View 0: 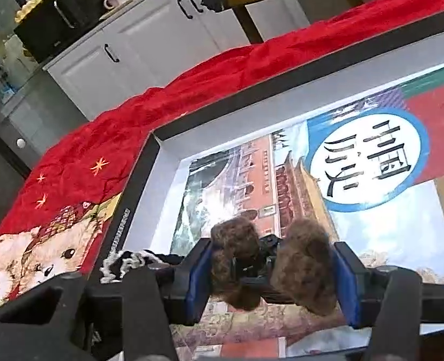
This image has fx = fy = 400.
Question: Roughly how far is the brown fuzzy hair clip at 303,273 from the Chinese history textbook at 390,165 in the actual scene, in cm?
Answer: 13.1

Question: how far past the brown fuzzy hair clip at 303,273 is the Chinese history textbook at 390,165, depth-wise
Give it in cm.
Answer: 10.3

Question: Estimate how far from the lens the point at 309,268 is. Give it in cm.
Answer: 11.9

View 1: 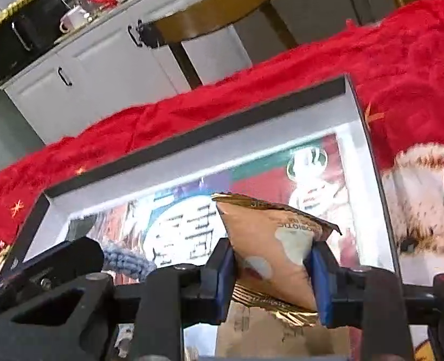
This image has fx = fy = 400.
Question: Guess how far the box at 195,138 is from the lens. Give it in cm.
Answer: 32.8

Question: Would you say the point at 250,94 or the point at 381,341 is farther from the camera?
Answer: point at 250,94

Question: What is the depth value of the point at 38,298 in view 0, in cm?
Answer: 8.3

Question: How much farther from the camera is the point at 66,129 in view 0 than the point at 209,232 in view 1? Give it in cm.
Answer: 195.8

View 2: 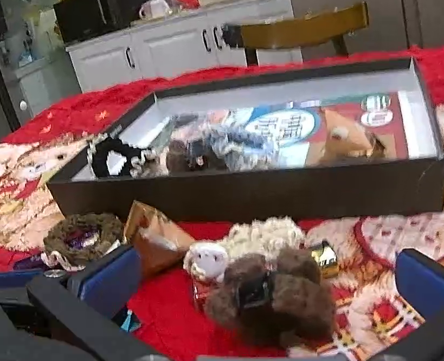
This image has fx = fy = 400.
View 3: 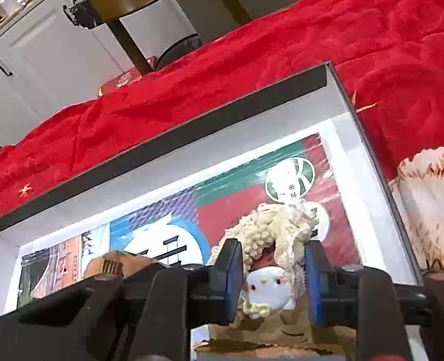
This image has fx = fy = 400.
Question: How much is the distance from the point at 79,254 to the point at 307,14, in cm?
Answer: 27.0

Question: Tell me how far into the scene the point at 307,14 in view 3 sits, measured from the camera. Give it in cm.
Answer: 32.5

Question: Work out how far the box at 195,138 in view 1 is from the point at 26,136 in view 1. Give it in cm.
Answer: 227.1

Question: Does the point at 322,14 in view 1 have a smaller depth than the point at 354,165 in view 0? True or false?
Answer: false

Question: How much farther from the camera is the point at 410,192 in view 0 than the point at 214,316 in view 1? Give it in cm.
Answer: 10.3

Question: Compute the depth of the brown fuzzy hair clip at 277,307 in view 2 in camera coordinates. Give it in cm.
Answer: 16.8

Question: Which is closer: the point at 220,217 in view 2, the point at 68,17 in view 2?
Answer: point at 220,217 in view 2

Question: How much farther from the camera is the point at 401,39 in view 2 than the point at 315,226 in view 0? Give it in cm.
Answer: 114.7

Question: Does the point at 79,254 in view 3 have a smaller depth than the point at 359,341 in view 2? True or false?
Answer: false

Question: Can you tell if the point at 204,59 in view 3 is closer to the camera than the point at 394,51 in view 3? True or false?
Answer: false

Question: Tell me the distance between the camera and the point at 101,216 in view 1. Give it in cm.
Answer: 36.4

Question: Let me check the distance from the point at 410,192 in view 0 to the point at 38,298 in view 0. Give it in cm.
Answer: 18.6

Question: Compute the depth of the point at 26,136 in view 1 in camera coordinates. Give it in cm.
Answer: 225.8

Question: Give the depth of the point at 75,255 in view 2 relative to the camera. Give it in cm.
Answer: 26.2

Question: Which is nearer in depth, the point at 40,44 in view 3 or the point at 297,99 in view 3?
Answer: point at 297,99 in view 3

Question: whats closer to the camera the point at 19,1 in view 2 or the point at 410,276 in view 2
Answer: point at 410,276 in view 2

